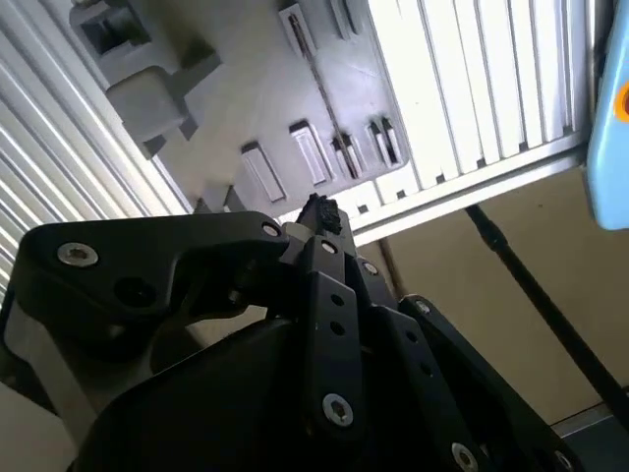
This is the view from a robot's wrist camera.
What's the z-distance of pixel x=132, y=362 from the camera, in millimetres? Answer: about 68 mm
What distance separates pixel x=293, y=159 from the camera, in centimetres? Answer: about 34.8 cm
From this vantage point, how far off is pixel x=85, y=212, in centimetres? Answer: about 37.9 cm
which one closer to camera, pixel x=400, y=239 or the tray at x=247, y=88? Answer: the tray at x=247, y=88
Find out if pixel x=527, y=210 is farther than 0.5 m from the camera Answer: yes
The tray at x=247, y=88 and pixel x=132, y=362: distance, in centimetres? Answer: about 28.7 cm
